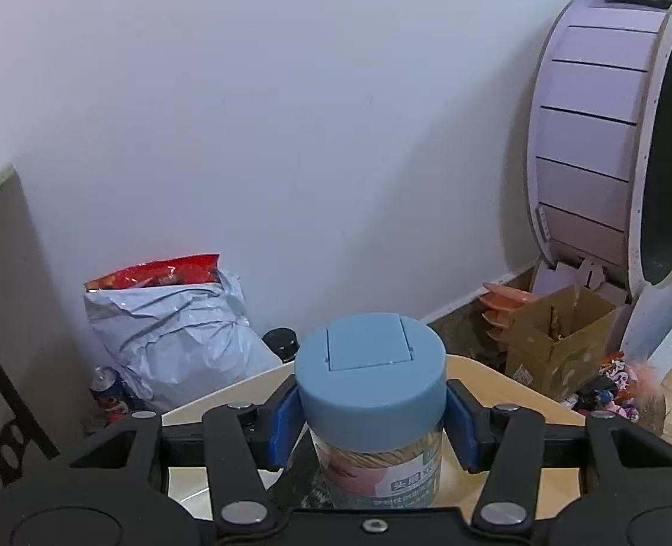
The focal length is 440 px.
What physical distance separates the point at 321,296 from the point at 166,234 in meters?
0.345

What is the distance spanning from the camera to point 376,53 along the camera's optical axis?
75.4cm

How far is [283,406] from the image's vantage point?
0.387ft

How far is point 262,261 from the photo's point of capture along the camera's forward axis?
804 millimetres

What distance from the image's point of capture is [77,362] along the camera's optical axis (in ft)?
2.230

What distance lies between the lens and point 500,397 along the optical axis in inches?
11.94

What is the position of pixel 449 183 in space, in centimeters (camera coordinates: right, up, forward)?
(25.3, 20.4, 95.9)

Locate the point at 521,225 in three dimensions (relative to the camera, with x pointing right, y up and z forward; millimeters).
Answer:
(515, 134, 1148)

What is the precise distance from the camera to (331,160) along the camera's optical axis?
79.8 cm

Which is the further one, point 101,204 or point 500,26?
point 500,26

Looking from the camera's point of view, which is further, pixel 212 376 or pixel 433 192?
pixel 433 192

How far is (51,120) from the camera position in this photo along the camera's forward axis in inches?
21.03

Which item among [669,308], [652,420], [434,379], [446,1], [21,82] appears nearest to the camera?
[434,379]

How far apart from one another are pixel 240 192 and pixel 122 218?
20.5 centimetres

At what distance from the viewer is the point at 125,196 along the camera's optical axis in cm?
63.7

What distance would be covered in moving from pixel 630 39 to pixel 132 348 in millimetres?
1061

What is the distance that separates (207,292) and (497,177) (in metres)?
0.750

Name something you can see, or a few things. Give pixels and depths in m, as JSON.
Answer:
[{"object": "jar", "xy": [372, 409], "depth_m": 0.116}, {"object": "blue flip-top lid", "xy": [370, 361], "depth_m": 0.132}]
